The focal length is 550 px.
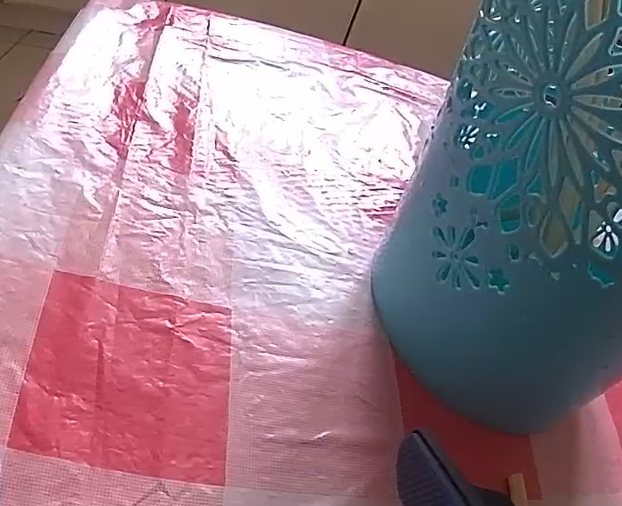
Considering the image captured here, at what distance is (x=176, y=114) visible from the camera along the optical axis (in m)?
0.221

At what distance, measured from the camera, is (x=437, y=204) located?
0.158m

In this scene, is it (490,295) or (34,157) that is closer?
(490,295)

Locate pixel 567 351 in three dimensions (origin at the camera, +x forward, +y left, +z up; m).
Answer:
(0.139, -0.073, -0.026)

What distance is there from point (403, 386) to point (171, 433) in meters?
0.077

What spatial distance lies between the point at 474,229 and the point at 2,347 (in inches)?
5.06

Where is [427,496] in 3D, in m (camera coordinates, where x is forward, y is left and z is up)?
(0.102, -0.026, -0.048)

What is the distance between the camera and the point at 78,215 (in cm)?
16.4

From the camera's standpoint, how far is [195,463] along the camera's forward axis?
0.127m

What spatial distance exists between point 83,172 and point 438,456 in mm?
145

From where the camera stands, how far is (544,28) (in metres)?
0.110

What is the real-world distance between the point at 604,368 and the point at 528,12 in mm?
98

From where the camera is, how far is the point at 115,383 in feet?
0.434

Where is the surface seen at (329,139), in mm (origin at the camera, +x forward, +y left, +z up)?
(253, -10, 53)

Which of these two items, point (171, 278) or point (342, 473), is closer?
point (342, 473)

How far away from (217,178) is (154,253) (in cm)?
4.9

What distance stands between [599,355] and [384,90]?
0.218 meters

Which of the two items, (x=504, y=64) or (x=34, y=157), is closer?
(x=504, y=64)

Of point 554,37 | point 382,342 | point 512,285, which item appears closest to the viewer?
point 554,37

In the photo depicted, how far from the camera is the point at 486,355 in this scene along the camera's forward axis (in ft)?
0.505

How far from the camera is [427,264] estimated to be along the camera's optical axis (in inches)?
6.41

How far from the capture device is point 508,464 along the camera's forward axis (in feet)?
0.542

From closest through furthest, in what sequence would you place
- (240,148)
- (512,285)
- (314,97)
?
1. (512,285)
2. (240,148)
3. (314,97)
